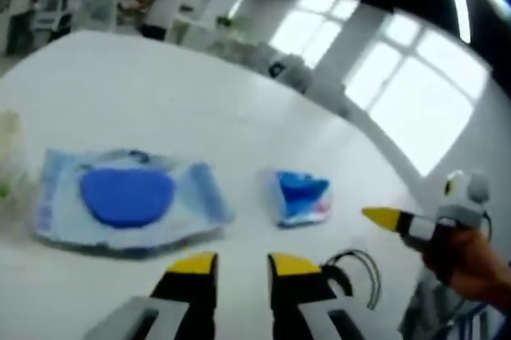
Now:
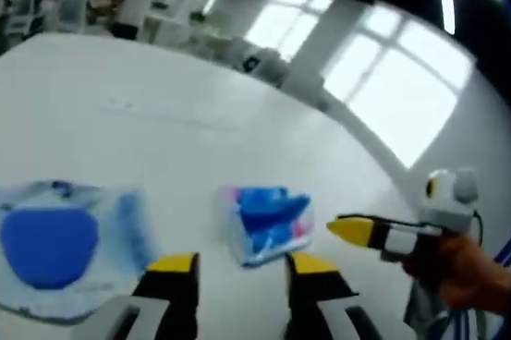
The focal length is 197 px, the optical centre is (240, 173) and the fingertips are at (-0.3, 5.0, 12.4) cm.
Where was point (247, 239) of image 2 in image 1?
[284, 204]
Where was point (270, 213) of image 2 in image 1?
[300, 187]
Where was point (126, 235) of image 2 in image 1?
[198, 192]
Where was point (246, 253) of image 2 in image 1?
[281, 216]
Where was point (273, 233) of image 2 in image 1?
[300, 206]
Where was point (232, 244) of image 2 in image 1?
[270, 208]
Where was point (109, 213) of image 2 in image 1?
[183, 177]
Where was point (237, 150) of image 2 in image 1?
[271, 142]
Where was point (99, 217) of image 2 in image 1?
[175, 179]
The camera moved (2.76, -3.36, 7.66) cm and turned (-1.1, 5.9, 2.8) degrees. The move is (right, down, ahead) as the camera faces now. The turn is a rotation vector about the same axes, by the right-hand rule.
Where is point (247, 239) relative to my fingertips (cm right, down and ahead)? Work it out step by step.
In image 1: (284, 204)
Lens distortion: small
Corrected for the turn = (284, 204) rotated by (1.1, -5.9, -2.8) degrees = (264, 198)
Disparity in y = 198 − 239 = -41 px
Pixels from centre = 198 − 173 = 25 px
Depth = (focal length × move down − pixels from centre × move ahead) ÷ disparity = (197 × (-3.36) − 25 × 7.66) ÷ (-41) = (-661.92 − 191.5) ÷ (-41) = -853.42 ÷ (-41) = 20.8 cm
Right of the camera ≈ 0.8 cm
Down from the camera ≈ 7.2 cm
Offset = (right, down, depth) − fingertips = (0.8, 7.2, 20.8) − (-0.3, 5.0, 12.4) = (1.1, 2.2, 8.4) cm
Is that point where the fingertips would close? no
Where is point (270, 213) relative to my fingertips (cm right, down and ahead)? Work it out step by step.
In image 1: (300, 187)
Lens distortion: small
Corrected for the turn = (300, 187) rotated by (1.1, -5.9, -2.8) degrees = (279, 181)
Disparity in y = 181 − 213 = -32 px
Pixels from centre = 181 − 173 = 8 px
Depth = (focal length × move down − pixels from centre × move ahead) ÷ disparity = (197 × (-3.36) − 8 × 7.66) ÷ (-32) = (-661.92 − 61.28) ÷ (-32) = -723.2 ÷ (-32) = 22.6 cm
Right of the camera = (x − centre x) × depth ÷ focal length = (270 − 240) × 22.6 ÷ 197 = 3.4 cm
Down from the camera = (y − centre y) × depth ÷ focal length = (213 − 173) × 22.6 ÷ 197 = 4.6 cm
Offset = (right, down, depth) − fingertips = (3.4, 4.6, 22.6) − (-0.3, 5.0, 12.4) = (3.7, -0.4, 10.2) cm
Is that point where the fingertips would close? no
